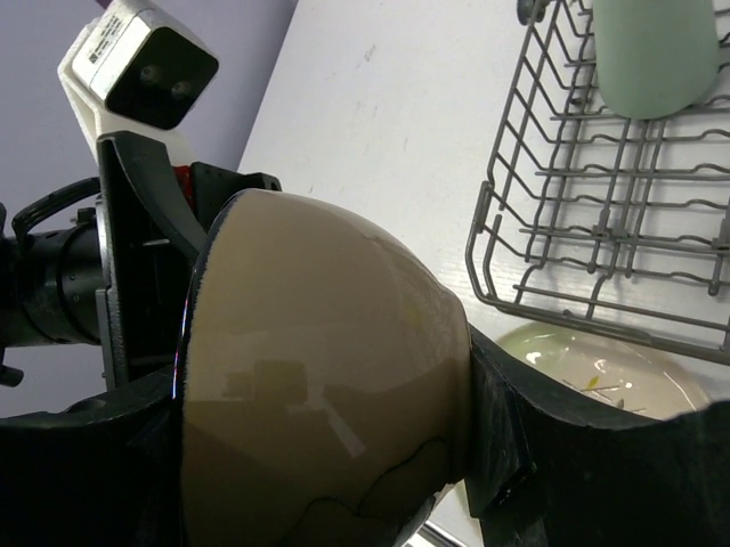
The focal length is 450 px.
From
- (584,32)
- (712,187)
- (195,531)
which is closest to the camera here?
(195,531)

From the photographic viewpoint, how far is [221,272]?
0.285 feet

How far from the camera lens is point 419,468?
0.095m

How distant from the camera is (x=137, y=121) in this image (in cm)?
19.1

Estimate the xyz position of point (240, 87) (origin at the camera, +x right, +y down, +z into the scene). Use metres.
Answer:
(-0.248, -0.342, 0.830)

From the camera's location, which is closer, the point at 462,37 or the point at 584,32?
the point at 584,32

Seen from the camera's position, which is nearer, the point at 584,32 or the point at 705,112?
the point at 705,112

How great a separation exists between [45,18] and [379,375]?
30.72 inches

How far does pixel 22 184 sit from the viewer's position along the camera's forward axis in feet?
2.038

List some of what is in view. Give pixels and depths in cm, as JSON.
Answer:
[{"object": "small dark cup", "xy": [331, 376], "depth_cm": 8.5}]

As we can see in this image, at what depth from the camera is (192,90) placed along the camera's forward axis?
201 millimetres

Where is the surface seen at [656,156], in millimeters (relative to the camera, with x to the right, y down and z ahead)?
(235, -95, 370)

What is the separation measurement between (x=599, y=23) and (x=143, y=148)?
32.3cm

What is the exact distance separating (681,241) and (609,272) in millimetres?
56

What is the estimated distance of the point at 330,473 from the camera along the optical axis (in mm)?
84

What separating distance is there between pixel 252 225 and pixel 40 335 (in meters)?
0.171

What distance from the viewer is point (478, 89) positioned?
513 millimetres

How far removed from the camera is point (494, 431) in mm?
92
